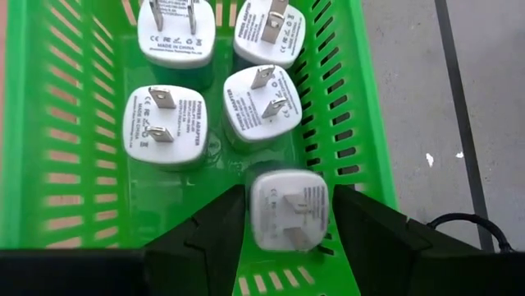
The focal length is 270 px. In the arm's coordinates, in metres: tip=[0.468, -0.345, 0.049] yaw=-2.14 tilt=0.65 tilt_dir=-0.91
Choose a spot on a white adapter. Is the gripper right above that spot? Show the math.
White adapter: at (289, 208)
Spot straight below the gripper: (289, 194)
Offset right in the image ≈ -0.006 m
Offset up in the image ≈ -0.006 m
Image right, in the arm's axes = (cos(yaw), sin(yaw)) = (cos(-2.14), sin(-2.14)) = (-0.539, -0.842)
Image up, in the arm's axes = (-sin(yaw), cos(yaw)) = (0.842, -0.539)
Move = offset right × image right + offset up × image up = -0.006 × (-0.539, -0.842) + (-0.006) × (0.842, -0.539) = (-0.002, 0.008) m
Target = tip + move = (0.468, -0.345) + (-0.002, 0.008) = (0.466, -0.337) m
Length of the move = √((-0.002)² + 0.008²) = 0.008 m
Lined up (within 0.02 m)? 0.008 < 0.02, so yes
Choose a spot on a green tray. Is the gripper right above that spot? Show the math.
Green tray: at (49, 148)
Spot straight below the gripper: (289, 194)
Offset right in the image ≈ -0.082 m
Offset up in the image ≈ 0.011 m
Image right, in the arm's axes = (cos(yaw), sin(yaw)) = (cos(-2.14), sin(-2.14)) = (-0.539, -0.842)
Image up, in the arm's axes = (-sin(yaw), cos(yaw)) = (0.842, -0.539)
Move = offset right × image right + offset up × image up = -0.082 × (-0.539, -0.842) + 0.011 × (0.842, -0.539) = (0.053, 0.063) m
Target = tip + move = (0.468, -0.345) + (0.053, 0.063) = (0.521, -0.282) m
Length of the move = √(0.053² + 0.063²) = 0.082 m
Lined up (within 0.02 m)? 0.082 ≥ 0.02, so no
